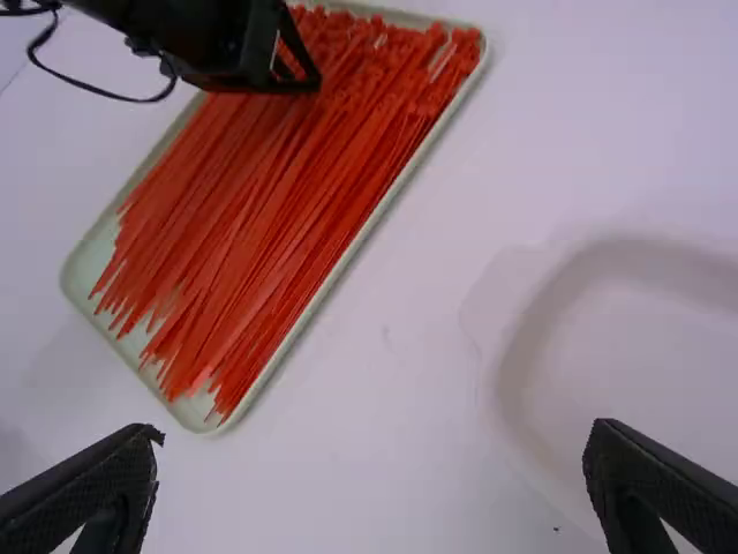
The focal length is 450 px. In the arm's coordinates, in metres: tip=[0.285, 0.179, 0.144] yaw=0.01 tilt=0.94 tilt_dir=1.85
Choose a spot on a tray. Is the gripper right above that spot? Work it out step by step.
Tray: at (88, 259)
Going straight down, the gripper lands at: (485, 476)
Error right in the image ≈ -0.345 m
Error up in the image ≈ 0.192 m
Image right, in the arm's axes = (cos(yaw), sin(yaw)) = (cos(0.01), sin(0.01)) = (1.000, 0.010)
Image up, in the arm's axes = (-sin(yaw), cos(yaw)) = (-0.010, 1.000)
Move = error right * image right + error up * image up = -0.345 * (1.000, 0.010) + 0.192 * (-0.010, 1.000) = (-0.347, 0.189) m
Target = tip + move = (0.285, 0.179) + (-0.347, 0.189) = (-0.062, 0.368) m
Distance to move = sqrt((-0.347)^2 + 0.189^2) = 0.395 m
Lined up (within 0.02 m)? 0.395 >= 0.02, so no
